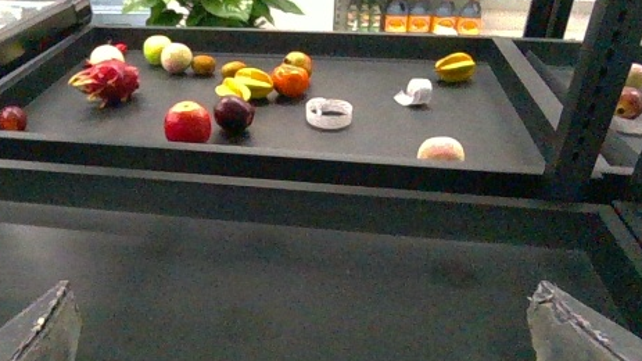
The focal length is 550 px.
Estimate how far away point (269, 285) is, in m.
0.748
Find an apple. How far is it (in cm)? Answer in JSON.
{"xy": [187, 121], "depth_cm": 107.2}
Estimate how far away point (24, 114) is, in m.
1.176
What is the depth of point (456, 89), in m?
1.309
